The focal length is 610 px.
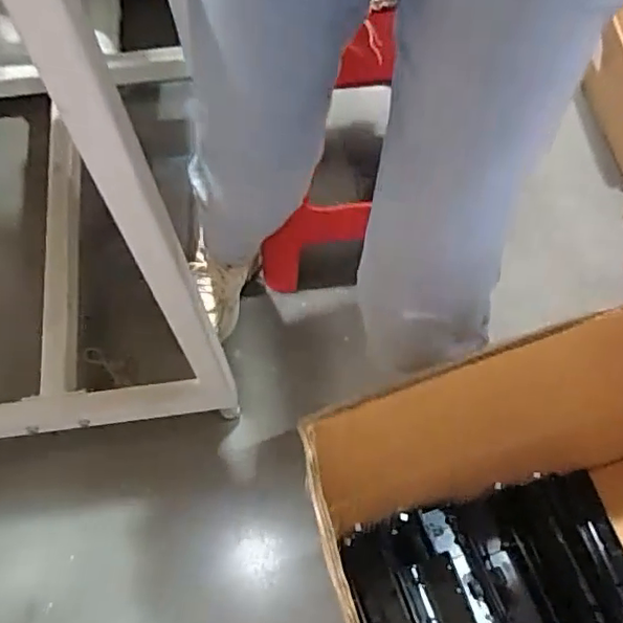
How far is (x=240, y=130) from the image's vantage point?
0.630 metres

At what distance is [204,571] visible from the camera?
918 millimetres

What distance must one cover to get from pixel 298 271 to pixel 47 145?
1.766 feet

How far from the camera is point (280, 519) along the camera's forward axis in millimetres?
968

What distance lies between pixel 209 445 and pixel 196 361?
218 mm

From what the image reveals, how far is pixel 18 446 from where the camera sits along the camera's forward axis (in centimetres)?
100.0

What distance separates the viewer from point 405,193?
1.692ft

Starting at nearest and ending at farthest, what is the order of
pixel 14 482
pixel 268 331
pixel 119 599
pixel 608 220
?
1. pixel 119 599
2. pixel 14 482
3. pixel 268 331
4. pixel 608 220

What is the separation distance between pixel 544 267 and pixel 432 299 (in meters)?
0.835

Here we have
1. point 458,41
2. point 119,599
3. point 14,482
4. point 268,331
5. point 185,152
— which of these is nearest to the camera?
point 458,41

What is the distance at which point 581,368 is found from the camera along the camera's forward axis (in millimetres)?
972

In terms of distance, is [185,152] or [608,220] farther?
[185,152]

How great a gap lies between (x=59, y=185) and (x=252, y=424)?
585 mm

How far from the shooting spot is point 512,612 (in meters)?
0.773

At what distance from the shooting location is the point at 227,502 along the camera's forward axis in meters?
0.976

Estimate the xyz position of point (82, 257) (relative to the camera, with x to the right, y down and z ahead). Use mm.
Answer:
(-417, -84, 1199)

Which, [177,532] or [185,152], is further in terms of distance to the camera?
[185,152]

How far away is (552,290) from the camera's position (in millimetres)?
1258

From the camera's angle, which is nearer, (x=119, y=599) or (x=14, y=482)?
(x=119, y=599)

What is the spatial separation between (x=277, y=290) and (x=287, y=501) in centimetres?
39.4

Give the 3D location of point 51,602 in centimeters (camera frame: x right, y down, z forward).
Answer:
(-39.8, 44.6, 88.9)

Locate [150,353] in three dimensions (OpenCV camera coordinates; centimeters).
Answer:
(-28.1, 8.4, 110.5)

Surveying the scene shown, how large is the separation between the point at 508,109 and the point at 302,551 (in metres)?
0.724
